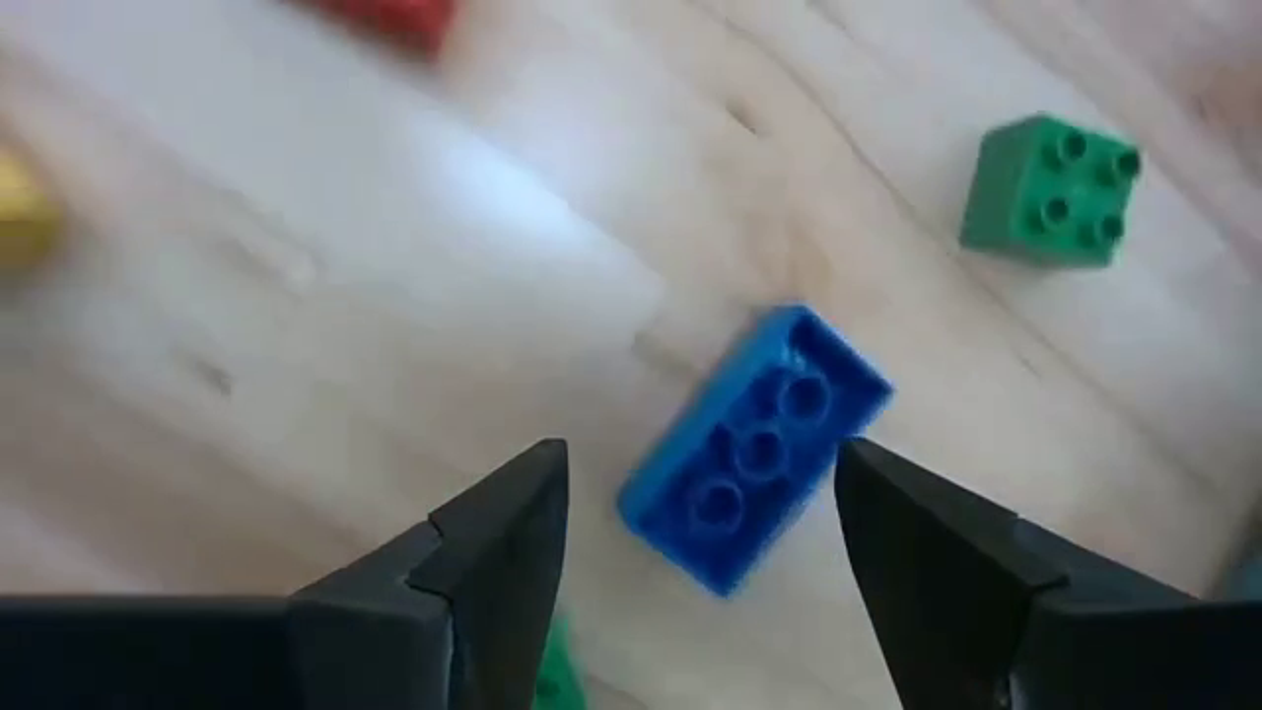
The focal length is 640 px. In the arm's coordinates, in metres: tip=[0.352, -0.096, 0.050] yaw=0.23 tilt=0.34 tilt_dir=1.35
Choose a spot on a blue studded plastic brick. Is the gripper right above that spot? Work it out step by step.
Blue studded plastic brick: at (724, 482)
Spot straight below the gripper: (649, 420)
Gap right in the image ≈ 0.015 m
Gap up in the image ≈ -0.014 m
Image right, in the arm's axes = (cos(yaw), sin(yaw)) = (cos(0.23), sin(0.23)) = (0.974, 0.228)
Image up, in the arm's axes = (-sin(yaw), cos(yaw)) = (-0.228, 0.974)
Move = gap right × image right + gap up × image up = 0.015 × (0.974, 0.228) + (-0.014) × (-0.228, 0.974) = (0.018, -0.010) m
New position = tip + move = (0.352, -0.096) + (0.018, -0.010) = (0.370, -0.106) m
Length of the move = √(0.018² + (-0.010)²) = 0.021 m
Lined up (within 0.02 m)? 0.021 ≥ 0.02, so no
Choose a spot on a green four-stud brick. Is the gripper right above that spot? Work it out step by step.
Green four-stud brick: at (1057, 170)
Spot straight below the gripper: (649, 420)
Gap right in the image ≈ 0.097 m
Gap up in the image ≈ 0.062 m
Image right, in the arm's axes = (cos(yaw), sin(yaw)) = (cos(0.23), sin(0.23)) = (0.974, 0.228)
Image up, in the arm's axes = (-sin(yaw), cos(yaw)) = (-0.228, 0.974)
Move = gap right × image right + gap up × image up = 0.097 × (0.974, 0.228) + 0.062 × (-0.228, 0.974) = (0.080, 0.083) m
New position = tip + move = (0.352, -0.096) + (0.080, 0.083) = (0.432, -0.013) m
Length of the move = √(0.080² + 0.083²) = 0.115 m
Lined up (within 0.02 m)? 0.115 ≥ 0.02, so no
